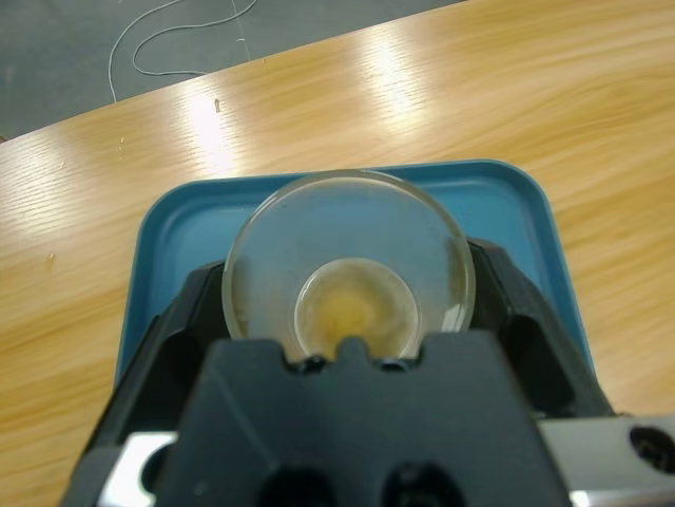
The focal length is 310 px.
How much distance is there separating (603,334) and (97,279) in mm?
293

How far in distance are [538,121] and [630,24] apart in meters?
0.134

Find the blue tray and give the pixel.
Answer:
(517, 207)

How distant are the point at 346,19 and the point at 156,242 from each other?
5.068ft

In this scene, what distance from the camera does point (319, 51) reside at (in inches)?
9.26

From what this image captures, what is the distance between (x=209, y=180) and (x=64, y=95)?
1.738m

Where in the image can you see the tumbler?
[348, 263]

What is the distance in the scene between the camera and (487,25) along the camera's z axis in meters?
0.235

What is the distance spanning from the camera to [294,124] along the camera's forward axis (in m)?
0.217

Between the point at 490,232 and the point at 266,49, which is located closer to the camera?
the point at 490,232

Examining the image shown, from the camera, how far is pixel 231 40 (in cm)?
132.6

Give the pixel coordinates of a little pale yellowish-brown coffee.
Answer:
[352, 311]

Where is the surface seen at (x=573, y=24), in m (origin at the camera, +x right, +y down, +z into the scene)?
(0.175, -0.190, 0.231)

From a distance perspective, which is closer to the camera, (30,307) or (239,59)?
(30,307)

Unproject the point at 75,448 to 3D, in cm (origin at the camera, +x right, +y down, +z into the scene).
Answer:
(-14.4, 9.3, 16.3)

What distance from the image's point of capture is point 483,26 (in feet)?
0.769

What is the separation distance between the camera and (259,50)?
129.6 centimetres

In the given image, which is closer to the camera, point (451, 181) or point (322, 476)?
point (322, 476)

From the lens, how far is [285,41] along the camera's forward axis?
4.260 ft

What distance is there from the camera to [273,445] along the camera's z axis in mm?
44
